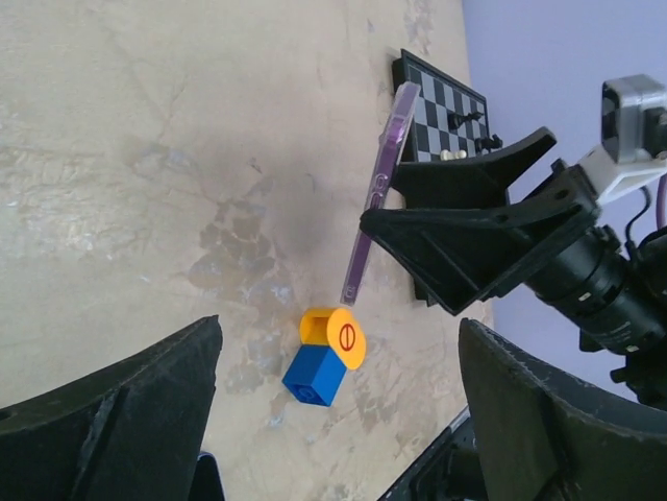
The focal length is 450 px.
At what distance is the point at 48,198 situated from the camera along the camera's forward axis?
24.4cm

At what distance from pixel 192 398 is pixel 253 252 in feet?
0.776

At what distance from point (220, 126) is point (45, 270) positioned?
155 millimetres

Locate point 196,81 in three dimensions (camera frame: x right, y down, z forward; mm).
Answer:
(-97, -119, 324)

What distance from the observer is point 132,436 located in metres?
0.093

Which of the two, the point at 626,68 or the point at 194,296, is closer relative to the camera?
the point at 194,296

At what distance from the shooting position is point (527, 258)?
0.235 meters

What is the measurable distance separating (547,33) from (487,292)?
2.226 feet

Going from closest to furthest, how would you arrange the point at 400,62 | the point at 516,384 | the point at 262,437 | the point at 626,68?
the point at 516,384, the point at 262,437, the point at 400,62, the point at 626,68

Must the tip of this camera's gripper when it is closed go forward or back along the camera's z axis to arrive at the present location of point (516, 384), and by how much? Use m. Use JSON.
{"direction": "back", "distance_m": 0.057}

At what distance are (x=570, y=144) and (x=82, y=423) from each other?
815 millimetres

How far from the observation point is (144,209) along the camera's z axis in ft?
0.938

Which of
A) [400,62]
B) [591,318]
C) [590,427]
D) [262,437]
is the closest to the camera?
[590,427]

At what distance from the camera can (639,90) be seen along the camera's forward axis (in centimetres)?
22.7

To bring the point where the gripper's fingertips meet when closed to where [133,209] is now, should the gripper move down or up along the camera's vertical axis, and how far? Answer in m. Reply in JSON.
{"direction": "up", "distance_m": 0.051}

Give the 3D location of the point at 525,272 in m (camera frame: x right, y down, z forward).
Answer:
(0.107, 0.012, 0.242)

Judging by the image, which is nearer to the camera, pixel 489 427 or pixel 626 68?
pixel 489 427

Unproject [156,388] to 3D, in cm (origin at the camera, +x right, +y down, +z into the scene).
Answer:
(-4.0, 3.1, 10.3)

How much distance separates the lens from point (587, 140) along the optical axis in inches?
28.07

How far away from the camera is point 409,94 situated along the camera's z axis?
0.844 ft

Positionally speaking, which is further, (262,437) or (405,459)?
(405,459)

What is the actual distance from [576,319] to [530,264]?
0.083 m

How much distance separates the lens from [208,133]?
1.081ft

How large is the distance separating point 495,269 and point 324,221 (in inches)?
8.18

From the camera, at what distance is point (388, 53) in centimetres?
55.2

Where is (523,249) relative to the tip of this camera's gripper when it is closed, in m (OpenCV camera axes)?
(0.102, -0.026, 0.089)

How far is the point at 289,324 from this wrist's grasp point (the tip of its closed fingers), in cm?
23.9
